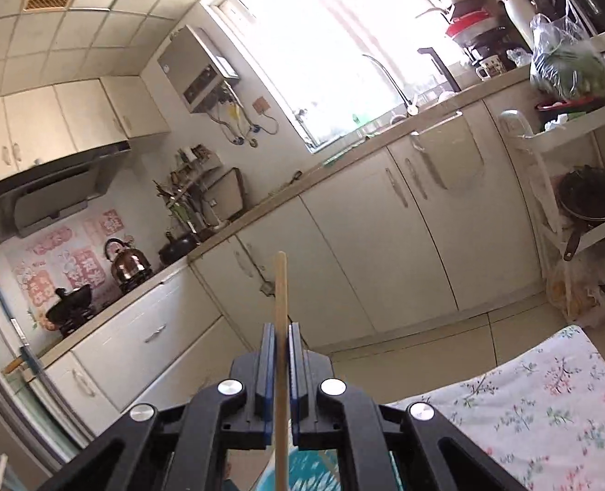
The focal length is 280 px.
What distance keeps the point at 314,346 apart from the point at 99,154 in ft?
5.098

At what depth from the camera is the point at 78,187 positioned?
1.246 meters

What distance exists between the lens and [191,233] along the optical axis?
5.379 ft

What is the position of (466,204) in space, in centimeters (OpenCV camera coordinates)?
(55.2, -14.3, 82.6)

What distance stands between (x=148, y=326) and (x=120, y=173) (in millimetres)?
1302

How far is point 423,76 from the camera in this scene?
1.170 meters

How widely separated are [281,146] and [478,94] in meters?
1.137

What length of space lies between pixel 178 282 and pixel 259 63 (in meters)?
1.365

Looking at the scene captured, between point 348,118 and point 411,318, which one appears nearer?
point 411,318

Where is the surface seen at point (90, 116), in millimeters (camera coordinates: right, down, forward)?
(-1269, -822, 1230)

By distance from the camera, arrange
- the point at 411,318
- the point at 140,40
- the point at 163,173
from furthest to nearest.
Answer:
the point at 163,173, the point at 140,40, the point at 411,318

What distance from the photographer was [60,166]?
99.0 centimetres

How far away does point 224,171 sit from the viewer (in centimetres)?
175.6

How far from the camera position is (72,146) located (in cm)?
108.9

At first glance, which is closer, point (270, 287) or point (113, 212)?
point (270, 287)

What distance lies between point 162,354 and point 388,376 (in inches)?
38.57

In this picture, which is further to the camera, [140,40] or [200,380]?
[140,40]

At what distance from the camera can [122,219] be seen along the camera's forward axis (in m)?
1.662

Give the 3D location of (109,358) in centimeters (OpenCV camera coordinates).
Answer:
(-78.8, 45.6, 88.9)

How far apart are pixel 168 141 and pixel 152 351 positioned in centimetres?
149.5

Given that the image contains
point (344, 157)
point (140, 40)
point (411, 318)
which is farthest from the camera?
point (140, 40)

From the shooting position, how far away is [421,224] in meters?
0.924

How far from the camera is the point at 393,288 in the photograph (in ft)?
3.481
